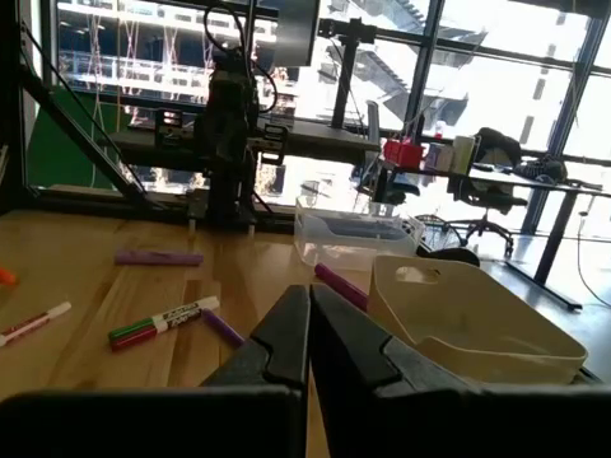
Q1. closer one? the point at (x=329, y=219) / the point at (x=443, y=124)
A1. The point at (x=329, y=219).

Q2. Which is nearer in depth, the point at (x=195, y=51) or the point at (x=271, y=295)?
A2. The point at (x=271, y=295).

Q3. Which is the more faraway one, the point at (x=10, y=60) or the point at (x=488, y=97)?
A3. The point at (x=488, y=97).

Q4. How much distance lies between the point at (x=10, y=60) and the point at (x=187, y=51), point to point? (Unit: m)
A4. ~2.90 m.

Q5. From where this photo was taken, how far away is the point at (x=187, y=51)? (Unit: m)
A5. ~3.21 m.

